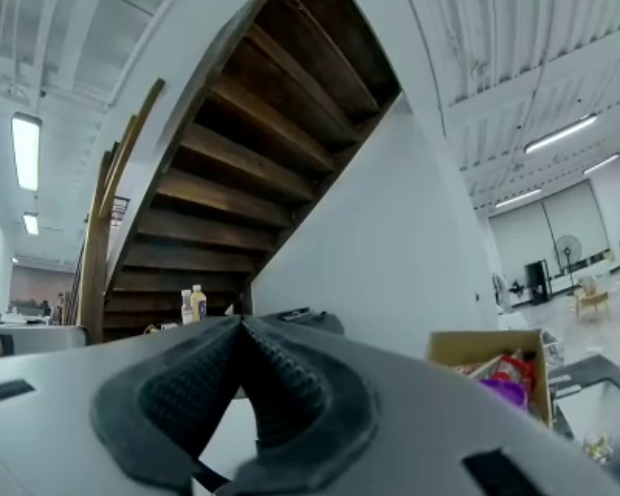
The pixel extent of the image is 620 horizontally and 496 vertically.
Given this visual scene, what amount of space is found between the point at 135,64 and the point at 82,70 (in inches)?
22.96

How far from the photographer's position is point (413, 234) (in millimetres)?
1577

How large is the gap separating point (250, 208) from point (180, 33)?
1.124 metres

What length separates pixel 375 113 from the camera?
5.376ft

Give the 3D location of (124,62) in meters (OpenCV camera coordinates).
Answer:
(-1.101, -1.144, 0.862)

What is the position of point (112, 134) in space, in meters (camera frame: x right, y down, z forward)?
(-1.365, -0.778, 1.130)

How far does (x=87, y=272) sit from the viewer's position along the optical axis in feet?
3.655

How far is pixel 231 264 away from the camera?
1910mm

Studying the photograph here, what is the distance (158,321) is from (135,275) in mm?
577

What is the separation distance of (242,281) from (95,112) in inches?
78.37

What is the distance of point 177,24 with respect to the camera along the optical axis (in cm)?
62.0

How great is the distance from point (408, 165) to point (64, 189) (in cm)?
362.3

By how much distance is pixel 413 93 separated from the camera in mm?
1451

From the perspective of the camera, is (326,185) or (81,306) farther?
(326,185)

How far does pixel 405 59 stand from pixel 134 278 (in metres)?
2.319

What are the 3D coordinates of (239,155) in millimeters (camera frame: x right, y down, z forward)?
(-380, -512, 1187)

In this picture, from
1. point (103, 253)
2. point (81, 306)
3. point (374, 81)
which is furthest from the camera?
point (374, 81)

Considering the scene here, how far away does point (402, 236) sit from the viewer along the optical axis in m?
1.609

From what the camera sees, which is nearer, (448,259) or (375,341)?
(448,259)

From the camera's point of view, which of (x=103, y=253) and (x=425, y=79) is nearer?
(x=103, y=253)

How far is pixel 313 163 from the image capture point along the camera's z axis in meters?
1.603

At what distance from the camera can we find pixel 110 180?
1123mm

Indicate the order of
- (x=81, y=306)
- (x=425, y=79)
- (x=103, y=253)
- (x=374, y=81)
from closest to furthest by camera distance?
(x=81, y=306) → (x=103, y=253) → (x=425, y=79) → (x=374, y=81)
